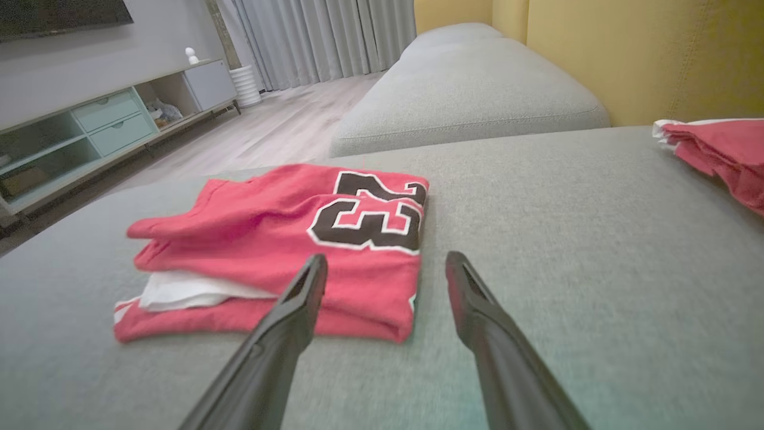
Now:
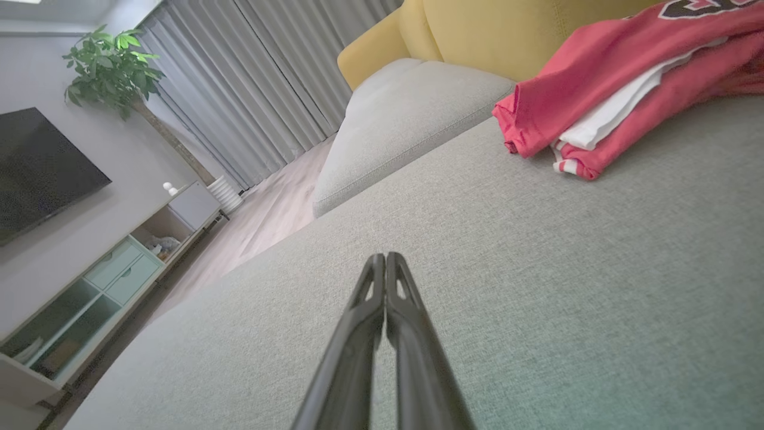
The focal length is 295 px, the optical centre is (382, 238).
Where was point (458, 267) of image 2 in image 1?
hidden
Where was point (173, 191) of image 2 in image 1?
[193, 60]
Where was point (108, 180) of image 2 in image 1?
[130, 20]
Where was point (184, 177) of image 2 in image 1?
[210, 50]
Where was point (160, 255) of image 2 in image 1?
[157, 121]
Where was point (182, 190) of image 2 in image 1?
[203, 63]
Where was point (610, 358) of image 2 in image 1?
out of view
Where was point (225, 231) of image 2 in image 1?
[232, 124]
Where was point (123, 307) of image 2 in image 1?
[104, 158]
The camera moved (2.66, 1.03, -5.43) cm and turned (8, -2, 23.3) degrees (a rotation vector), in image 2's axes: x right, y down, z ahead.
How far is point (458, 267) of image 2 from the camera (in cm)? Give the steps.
Same point in image 1: hidden, so can't triangulate
Depth ≈ 20.9 cm
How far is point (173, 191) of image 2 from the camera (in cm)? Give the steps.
Same point in image 1: (193, 60)
Lens distortion: small
Without the rotation = (193, 60) rotated by (-8, 2, -23.3) degrees = (174, 193)
Disparity in y = 193 - 191 = 2 px, too small to triangulate
Depth ≈ 277.2 cm
